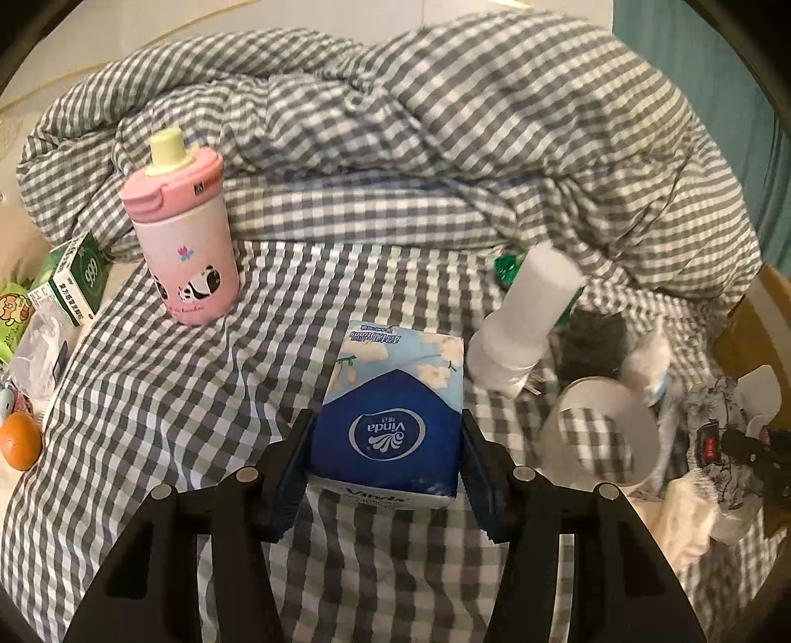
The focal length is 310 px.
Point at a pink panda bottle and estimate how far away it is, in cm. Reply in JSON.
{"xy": [174, 204], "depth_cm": 15.1}
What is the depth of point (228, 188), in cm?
26.1
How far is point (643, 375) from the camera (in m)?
0.16
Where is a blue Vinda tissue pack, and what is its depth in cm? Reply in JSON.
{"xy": [385, 445], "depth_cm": 9.4}
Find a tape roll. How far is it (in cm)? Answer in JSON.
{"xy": [605, 396], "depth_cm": 16.7}
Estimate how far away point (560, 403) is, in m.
0.15
